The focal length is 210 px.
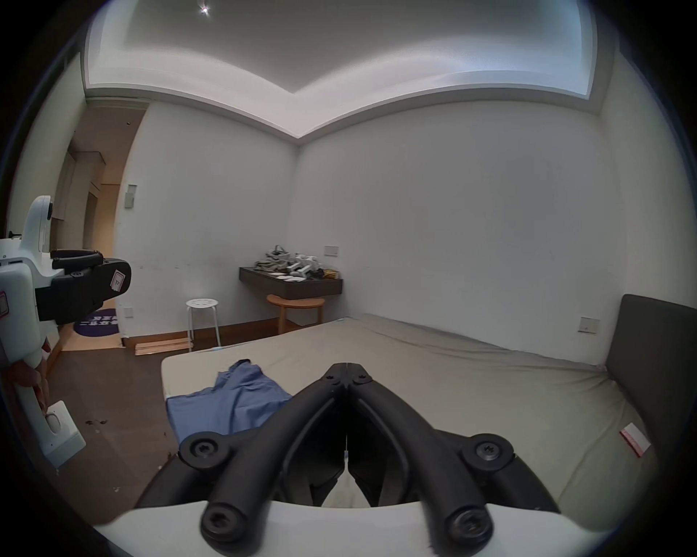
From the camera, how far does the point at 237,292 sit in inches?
79.76

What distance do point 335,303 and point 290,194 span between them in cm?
145.6

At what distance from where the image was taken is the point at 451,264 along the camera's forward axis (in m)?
1.300

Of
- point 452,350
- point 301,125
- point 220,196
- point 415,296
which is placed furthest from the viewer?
point 301,125

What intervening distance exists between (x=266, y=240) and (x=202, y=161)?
1141mm

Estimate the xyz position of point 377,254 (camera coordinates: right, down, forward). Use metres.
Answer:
(0.237, -0.197, 1.663)

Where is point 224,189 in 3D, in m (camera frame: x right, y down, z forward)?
(-1.254, -0.909, 1.718)

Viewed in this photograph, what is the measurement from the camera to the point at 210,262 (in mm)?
1746

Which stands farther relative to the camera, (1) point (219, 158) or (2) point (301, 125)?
(2) point (301, 125)

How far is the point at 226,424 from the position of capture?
40.3 cm

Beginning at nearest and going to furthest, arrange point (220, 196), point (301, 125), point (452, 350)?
point (452, 350)
point (220, 196)
point (301, 125)

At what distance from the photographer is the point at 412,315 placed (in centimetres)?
148.3

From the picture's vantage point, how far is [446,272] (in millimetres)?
1323

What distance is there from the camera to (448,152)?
1.243m

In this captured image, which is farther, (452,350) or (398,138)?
(398,138)

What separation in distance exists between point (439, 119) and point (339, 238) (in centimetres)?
140.0

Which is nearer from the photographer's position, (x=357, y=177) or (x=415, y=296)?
(x=415, y=296)

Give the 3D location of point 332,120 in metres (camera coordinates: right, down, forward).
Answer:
(-0.166, -1.637, 1.720)

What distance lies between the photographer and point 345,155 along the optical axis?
1825 millimetres

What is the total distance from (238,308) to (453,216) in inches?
87.69

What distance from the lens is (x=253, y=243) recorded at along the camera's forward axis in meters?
2.094

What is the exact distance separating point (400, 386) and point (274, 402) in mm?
473

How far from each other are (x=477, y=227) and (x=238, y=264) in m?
2.197
